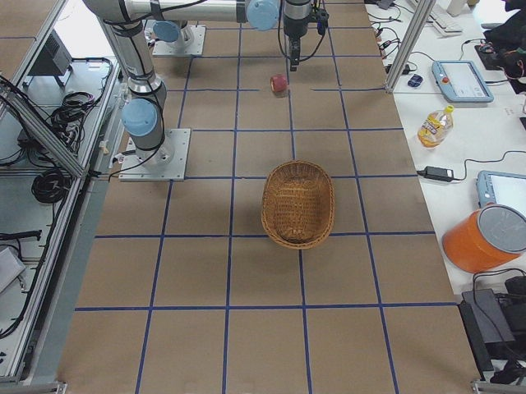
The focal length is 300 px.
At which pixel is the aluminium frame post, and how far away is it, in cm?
(418, 16), 110.4 cm
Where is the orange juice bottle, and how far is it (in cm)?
(436, 125), 124.4 cm
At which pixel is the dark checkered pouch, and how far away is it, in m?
(415, 80), 1.522 m
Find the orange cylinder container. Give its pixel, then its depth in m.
(484, 238), 0.918 m
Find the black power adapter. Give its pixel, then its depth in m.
(445, 175), 1.255 m
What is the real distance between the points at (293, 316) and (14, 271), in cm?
155.5
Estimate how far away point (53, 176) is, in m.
1.938
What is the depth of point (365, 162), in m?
1.219
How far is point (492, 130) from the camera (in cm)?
139.4
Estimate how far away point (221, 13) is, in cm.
72.8
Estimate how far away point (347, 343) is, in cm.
89.1
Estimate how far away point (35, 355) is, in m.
1.592
